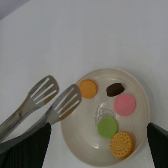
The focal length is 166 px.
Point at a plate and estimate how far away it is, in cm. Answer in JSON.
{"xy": [142, 123], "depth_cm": 30.4}
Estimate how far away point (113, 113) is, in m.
0.338
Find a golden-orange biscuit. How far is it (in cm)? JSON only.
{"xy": [121, 144], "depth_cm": 29.9}
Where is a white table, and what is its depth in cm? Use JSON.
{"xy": [30, 42], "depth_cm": 53.2}
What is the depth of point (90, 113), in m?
0.363
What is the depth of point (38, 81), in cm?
47.3
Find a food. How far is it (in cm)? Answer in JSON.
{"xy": [125, 104], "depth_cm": 32.4}
